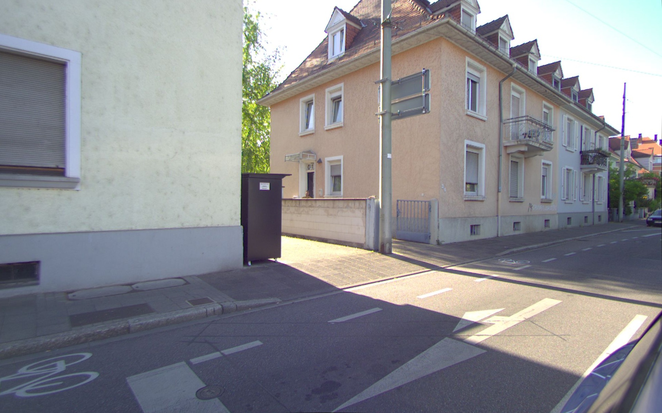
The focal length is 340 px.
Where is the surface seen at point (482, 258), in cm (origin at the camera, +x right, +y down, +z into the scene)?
(445, 153, 978)

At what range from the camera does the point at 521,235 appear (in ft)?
48.6

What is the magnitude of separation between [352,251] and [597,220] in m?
25.5

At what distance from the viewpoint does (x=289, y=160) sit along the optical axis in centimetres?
1947

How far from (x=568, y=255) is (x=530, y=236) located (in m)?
4.77

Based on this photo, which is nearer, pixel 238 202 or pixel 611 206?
pixel 238 202

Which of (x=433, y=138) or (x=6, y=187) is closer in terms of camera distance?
(x=6, y=187)

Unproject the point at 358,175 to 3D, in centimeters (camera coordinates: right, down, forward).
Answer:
(143, -116, 1519)

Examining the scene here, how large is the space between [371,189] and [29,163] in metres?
11.4

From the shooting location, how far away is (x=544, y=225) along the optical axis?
18.5m

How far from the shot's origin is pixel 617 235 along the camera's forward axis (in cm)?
1670

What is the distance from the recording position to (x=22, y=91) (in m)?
5.10

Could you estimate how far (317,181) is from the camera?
1751 cm

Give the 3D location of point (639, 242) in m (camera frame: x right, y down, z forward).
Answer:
(13.00, 1.59, 14.23)

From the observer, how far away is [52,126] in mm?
5326

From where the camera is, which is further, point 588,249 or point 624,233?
point 624,233

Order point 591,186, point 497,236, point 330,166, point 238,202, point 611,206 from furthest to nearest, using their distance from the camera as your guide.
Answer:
point 611,206, point 591,186, point 330,166, point 497,236, point 238,202

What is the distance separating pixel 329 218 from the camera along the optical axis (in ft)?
37.6

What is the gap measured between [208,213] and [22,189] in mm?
2776

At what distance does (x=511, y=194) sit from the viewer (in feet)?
52.3

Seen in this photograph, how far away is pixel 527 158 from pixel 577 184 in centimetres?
843

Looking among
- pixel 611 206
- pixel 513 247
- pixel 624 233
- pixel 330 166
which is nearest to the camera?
pixel 513 247

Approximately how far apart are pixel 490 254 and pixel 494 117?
689cm
